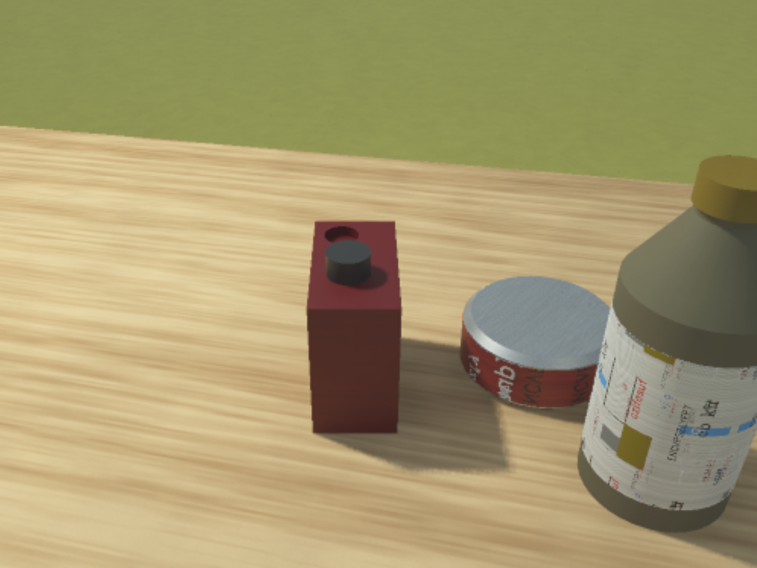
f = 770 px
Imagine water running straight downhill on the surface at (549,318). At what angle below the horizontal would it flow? About 0 deg.
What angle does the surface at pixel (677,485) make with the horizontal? About 90 deg.
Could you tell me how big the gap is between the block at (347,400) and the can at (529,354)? About 38 mm.
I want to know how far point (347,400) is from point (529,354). About 97 mm.
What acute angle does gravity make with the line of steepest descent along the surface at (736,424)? About 0 deg.
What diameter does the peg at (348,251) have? About 22 mm.
